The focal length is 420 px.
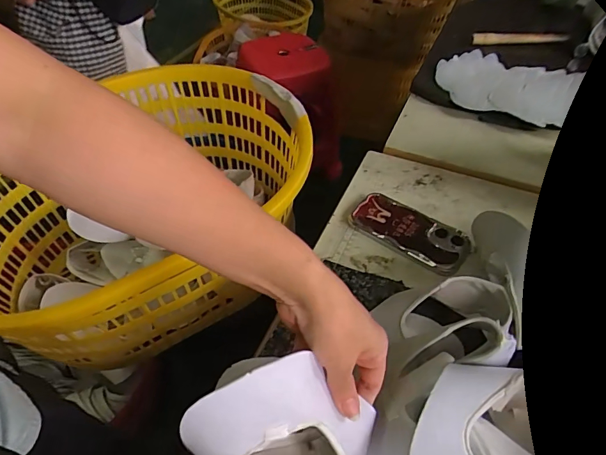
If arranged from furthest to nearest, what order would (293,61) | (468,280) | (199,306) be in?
(293,61), (199,306), (468,280)

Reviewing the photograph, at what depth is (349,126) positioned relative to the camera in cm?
168.8

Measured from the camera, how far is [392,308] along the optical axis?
0.488m

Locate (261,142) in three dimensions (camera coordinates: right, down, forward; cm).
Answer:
(-8.5, -17.3, 85.1)

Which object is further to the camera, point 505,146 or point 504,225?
point 505,146

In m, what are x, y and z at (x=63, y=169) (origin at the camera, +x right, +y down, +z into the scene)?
(-0.141, -0.034, 0.247)

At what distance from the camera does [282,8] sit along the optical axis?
2.379 metres

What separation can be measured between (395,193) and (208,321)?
1.314 ft

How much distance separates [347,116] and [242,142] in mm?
873

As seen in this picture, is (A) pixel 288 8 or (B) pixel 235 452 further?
(A) pixel 288 8

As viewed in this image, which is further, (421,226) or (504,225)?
(421,226)

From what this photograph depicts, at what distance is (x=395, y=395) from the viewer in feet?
1.288

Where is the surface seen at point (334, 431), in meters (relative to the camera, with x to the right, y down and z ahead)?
(0.025, 0.164, 0.339)

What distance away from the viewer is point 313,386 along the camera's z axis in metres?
0.318

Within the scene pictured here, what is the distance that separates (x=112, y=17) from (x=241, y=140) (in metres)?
0.538

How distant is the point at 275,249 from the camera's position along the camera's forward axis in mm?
292

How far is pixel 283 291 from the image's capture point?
1.002 feet

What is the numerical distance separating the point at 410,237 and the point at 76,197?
0.442m

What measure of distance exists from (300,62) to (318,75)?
0.236 ft

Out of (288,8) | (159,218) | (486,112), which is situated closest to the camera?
(159,218)

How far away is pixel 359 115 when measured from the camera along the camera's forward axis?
1.672 metres

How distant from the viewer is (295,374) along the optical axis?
0.298 m

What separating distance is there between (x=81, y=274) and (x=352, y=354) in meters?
0.679
